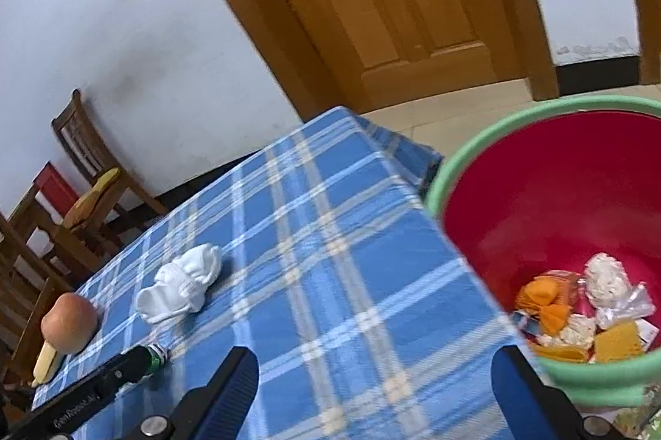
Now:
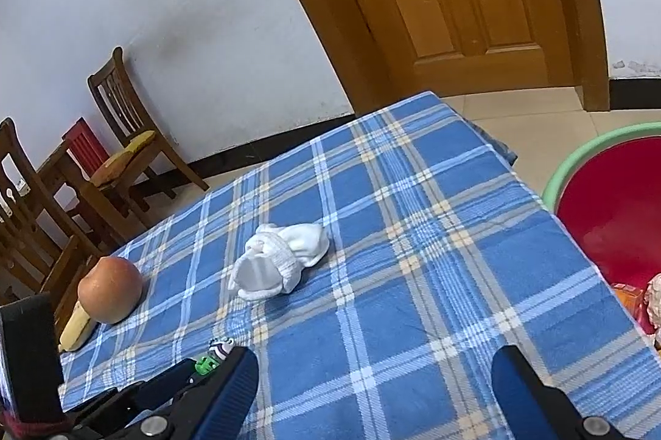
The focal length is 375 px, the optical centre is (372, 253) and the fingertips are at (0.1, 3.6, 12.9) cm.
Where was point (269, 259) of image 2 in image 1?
[169, 286]
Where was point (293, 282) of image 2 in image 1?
[198, 302]
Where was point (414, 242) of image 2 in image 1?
[298, 255]
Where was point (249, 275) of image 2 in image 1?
[149, 302]
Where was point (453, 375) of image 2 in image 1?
[317, 374]
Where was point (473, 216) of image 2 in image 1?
[350, 224]
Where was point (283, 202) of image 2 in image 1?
[205, 229]
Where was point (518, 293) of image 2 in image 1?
[381, 293]
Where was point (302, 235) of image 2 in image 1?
[193, 259]
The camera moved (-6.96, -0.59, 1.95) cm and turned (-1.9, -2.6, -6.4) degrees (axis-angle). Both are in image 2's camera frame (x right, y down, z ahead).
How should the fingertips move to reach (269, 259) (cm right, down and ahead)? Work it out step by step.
In image 1: (169, 286)
Lens distortion: too large to triangulate
Depth by eye ≈ 24.2 cm
Right of the camera ≈ -6.9 cm
Down from the camera ≈ 0.4 cm
Offset = (right, down, depth) − fingertips = (-6.9, 0.4, 24.2) − (0.1, 3.6, 12.9) = (-7.0, -3.2, 11.3) cm
Between the fingers? no
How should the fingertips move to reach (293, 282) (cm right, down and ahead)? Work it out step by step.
In image 1: (198, 302)
Lens distortion: too large to triangulate
Depth by eye ≈ 25.5 cm
Right of the camera = (x − centre x) × depth ÷ focal length = (293 − 372) × 25.5 ÷ 375 = -5.4 cm
Down from the camera = (y − centre y) × depth ÷ focal length = (282 − 253) × 25.5 ÷ 375 = 2.0 cm
Offset = (right, down, depth) − fingertips = (-5.4, 2.0, 25.5) − (0.1, 3.6, 12.9) = (-5.5, -1.6, 12.6) cm
Between the fingers? no
